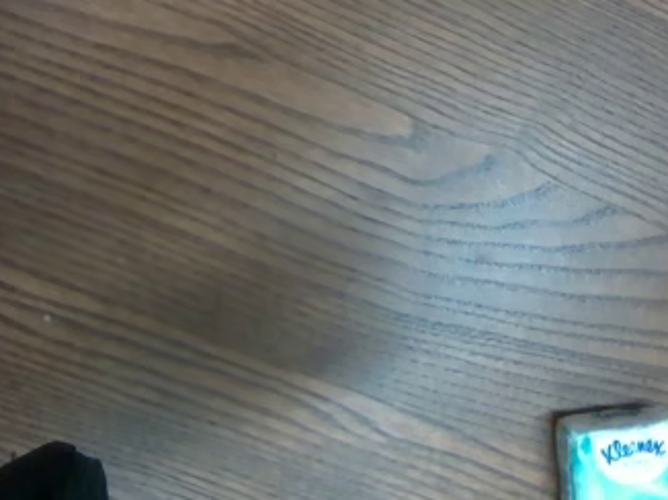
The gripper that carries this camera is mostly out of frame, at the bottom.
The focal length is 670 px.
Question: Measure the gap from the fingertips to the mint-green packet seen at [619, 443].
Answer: about 21.7 centimeters

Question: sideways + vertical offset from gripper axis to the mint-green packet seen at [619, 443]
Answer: 9.1 centimeters right, then 12.8 centimeters down

